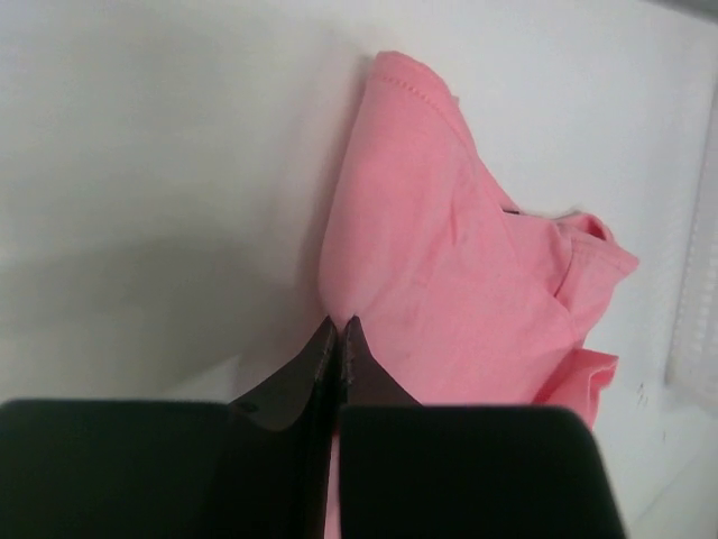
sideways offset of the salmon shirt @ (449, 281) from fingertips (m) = right: 0.045
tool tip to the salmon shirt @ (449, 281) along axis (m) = 0.038
